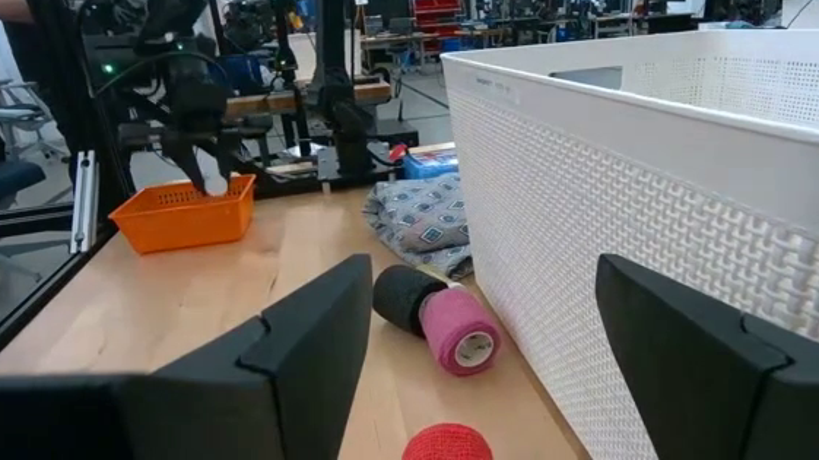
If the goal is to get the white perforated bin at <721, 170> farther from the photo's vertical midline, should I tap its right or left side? Left
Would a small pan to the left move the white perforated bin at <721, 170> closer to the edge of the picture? Yes
